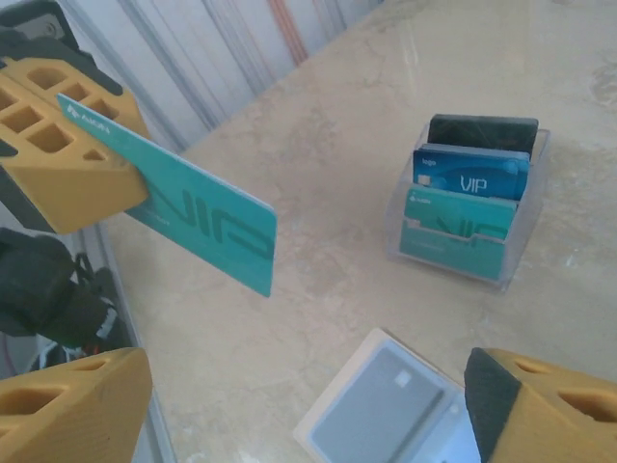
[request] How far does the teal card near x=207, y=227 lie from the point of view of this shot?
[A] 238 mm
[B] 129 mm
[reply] B
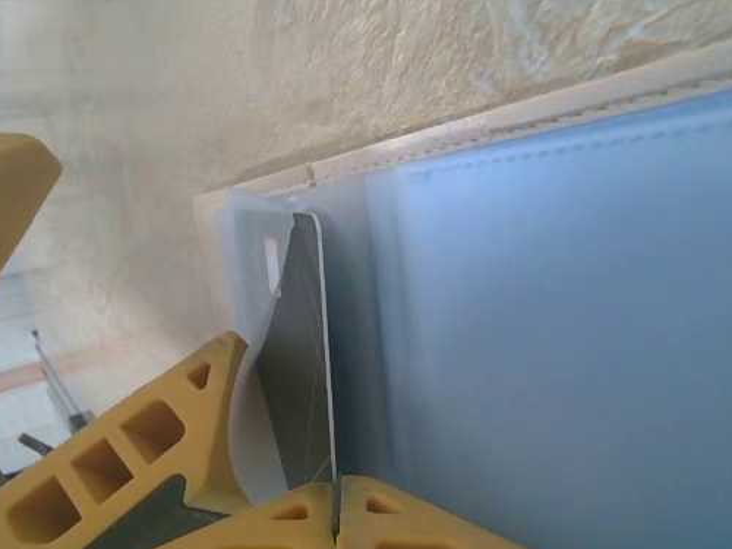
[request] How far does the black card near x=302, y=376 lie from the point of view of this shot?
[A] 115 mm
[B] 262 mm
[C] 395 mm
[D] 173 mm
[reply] A
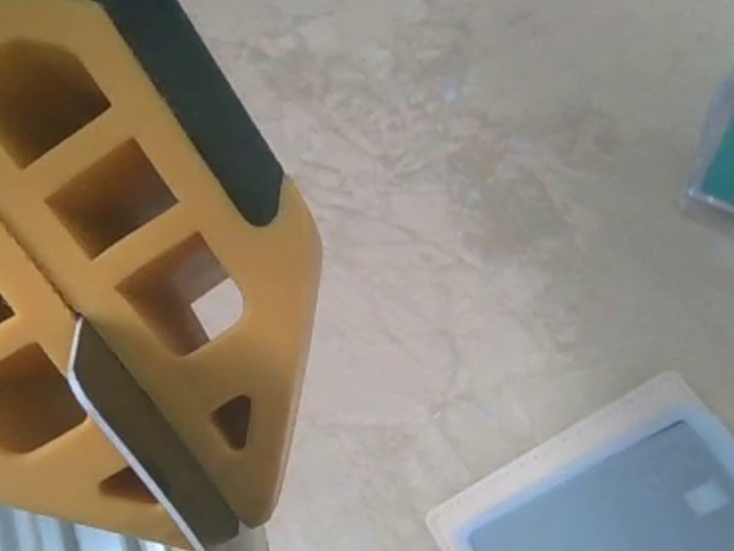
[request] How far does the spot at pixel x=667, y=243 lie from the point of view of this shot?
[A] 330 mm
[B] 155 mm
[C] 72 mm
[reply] A
